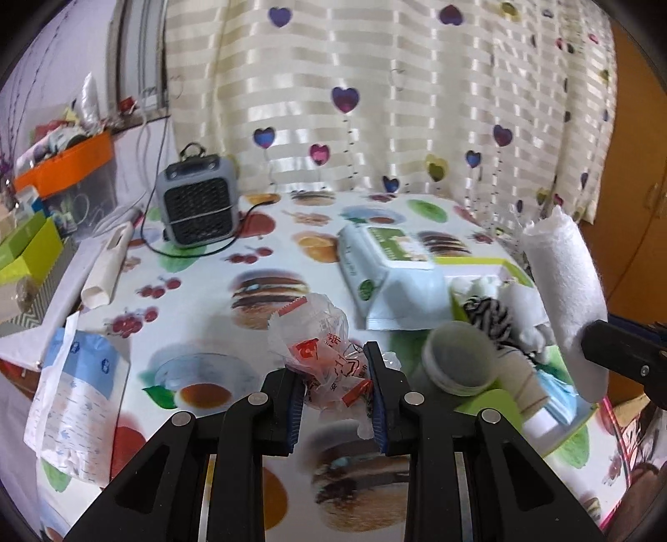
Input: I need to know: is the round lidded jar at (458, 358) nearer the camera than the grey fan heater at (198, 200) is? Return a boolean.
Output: True
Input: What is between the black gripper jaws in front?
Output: A crumpled clear plastic wrapper with red print is between the jaws.
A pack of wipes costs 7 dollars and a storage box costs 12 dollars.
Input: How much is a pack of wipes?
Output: A pack of wipes costs 7 dollars.
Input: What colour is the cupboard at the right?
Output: Orange-brown
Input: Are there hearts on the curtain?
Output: Yes, the curtain has hearts on it.
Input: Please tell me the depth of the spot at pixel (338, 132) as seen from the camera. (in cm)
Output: 50.6
